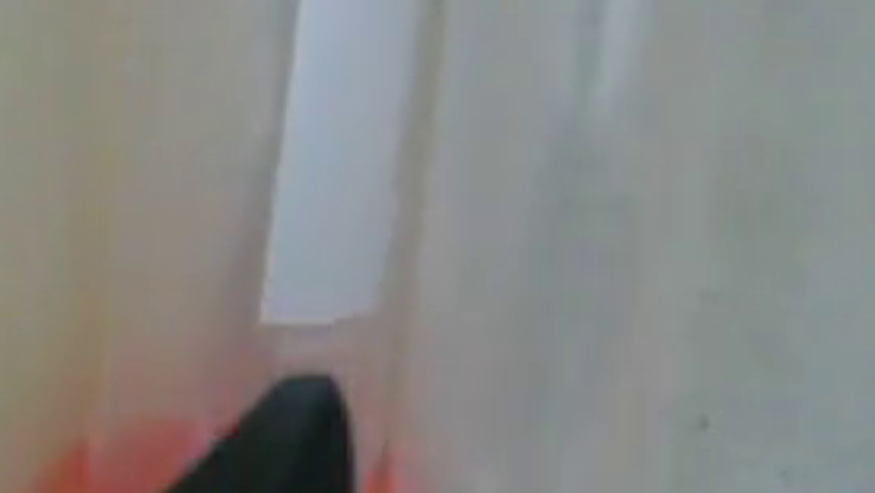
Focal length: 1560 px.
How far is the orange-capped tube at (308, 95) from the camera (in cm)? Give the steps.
Real size ≈ 3.3 cm
Edges: (112, 76), (426, 107)
Size in pixels = √((426 - 112)² + (107 - 76)²) = 316 px
Distance from the camera = focal length × real size / size in pixels = 1560 × 3.3 / 316 = 16.3 cm
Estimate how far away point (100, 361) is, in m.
0.167
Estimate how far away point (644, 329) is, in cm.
16.5
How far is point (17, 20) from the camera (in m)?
0.156
